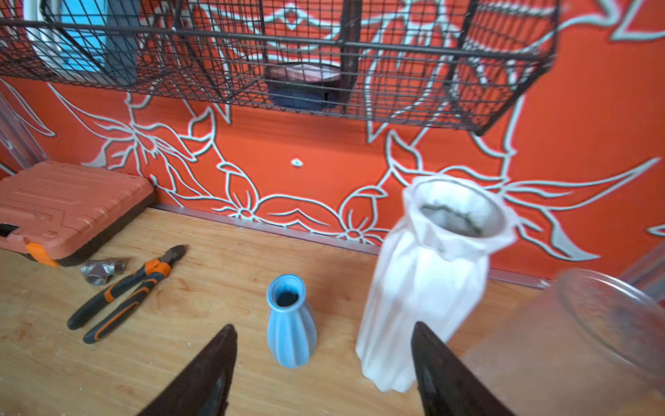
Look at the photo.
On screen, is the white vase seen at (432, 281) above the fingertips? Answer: Yes
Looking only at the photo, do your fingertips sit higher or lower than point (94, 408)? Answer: Higher
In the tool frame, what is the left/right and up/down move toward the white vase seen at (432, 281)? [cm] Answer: Right: 7.3 cm / down: 2.9 cm
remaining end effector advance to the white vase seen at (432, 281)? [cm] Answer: 5.9 cm
